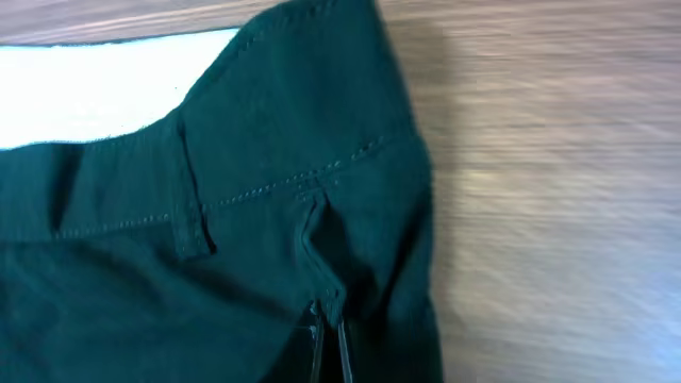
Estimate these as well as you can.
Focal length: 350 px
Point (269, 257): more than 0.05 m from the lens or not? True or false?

true

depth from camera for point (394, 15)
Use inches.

Roughly 4.4 in from the viewpoint.

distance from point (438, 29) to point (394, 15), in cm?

Approximately 1.6 cm.

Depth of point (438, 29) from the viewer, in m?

Looks like 0.107 m.

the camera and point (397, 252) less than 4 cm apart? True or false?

false

